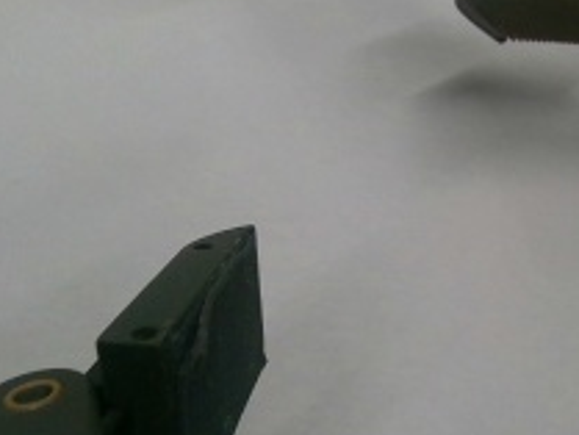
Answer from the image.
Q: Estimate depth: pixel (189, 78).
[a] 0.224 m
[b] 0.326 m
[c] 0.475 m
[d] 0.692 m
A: [a]
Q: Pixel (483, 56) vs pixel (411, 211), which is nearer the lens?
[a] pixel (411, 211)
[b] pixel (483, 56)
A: [a]
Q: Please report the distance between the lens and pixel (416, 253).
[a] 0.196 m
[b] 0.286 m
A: [a]
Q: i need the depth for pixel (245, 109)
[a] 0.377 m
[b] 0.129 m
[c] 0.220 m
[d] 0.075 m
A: [c]
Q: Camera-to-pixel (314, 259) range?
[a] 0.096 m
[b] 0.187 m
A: [b]
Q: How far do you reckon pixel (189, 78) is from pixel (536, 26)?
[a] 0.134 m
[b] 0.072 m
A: [a]
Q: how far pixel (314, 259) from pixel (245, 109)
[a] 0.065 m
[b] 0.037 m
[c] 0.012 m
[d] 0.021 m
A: [a]
